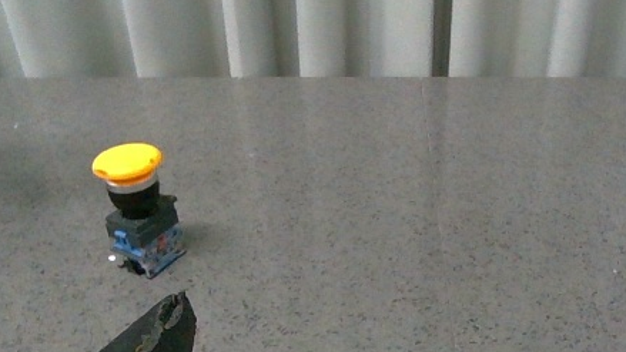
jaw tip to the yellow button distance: 263 millimeters
